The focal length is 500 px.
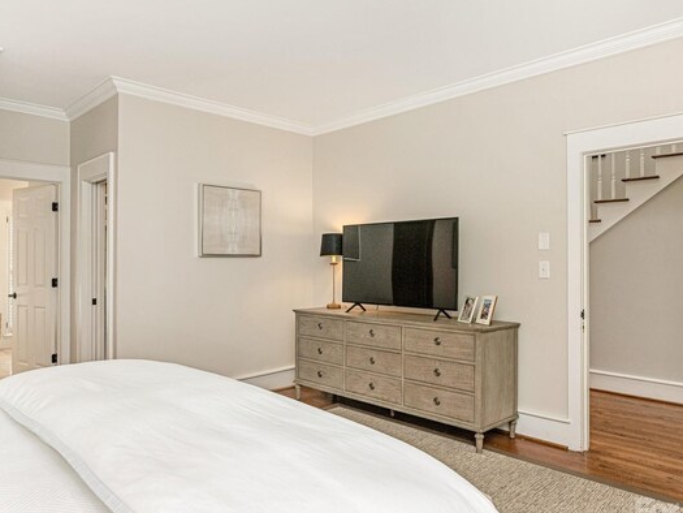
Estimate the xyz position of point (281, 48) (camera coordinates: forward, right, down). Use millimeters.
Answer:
(3270, -384, -1337)

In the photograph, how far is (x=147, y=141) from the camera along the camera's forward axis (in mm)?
4027

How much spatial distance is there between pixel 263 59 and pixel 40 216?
9.44ft

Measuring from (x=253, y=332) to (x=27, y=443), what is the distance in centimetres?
311

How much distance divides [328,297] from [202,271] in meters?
1.33

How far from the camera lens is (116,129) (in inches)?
154

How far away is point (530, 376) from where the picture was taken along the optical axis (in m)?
3.52

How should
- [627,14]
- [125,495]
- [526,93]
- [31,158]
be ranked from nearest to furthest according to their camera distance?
[125,495] < [627,14] < [526,93] < [31,158]

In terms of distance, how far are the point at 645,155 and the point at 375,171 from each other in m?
2.57

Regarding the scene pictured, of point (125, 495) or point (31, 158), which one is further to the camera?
point (31, 158)

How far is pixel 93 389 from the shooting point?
1.87 metres

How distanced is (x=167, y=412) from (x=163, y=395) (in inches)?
8.7

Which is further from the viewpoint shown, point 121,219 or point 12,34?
point 121,219

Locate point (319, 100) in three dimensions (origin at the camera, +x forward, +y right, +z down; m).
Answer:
(4.32, -0.19, -1.33)

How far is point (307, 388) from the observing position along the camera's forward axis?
4827 millimetres

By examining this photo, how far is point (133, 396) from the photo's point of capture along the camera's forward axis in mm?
1773

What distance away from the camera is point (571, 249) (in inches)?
130

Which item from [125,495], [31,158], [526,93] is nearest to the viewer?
[125,495]

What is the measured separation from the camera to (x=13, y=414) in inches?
71.8

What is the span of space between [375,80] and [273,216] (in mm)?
1698

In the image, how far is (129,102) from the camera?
12.9 ft

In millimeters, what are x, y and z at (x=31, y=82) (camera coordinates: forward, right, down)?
(3918, -2365, -1327)

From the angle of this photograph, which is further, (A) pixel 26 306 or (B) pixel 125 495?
(A) pixel 26 306
